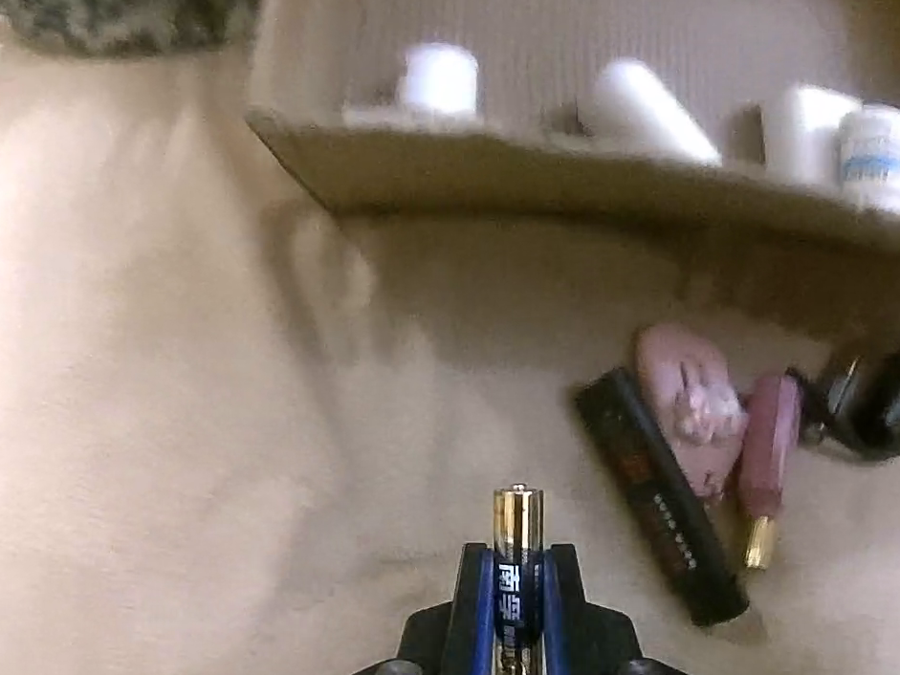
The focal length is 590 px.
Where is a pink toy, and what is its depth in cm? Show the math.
Position in the image: (685, 379)
Endpoints: (658, 324), (731, 472)
Size in pixels = sqrt((731 - 658)^2 + (472 - 324)^2) = 165 px
Actual size ≈ 5.3 cm
Depth = focal length * actual size / size in pixels = 590 * 5.3 / 165 = 19.0 cm
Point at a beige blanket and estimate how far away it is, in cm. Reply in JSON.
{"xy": [217, 430], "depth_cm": 15.3}
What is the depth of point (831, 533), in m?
0.19
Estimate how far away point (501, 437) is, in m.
0.17
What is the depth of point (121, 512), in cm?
14.3
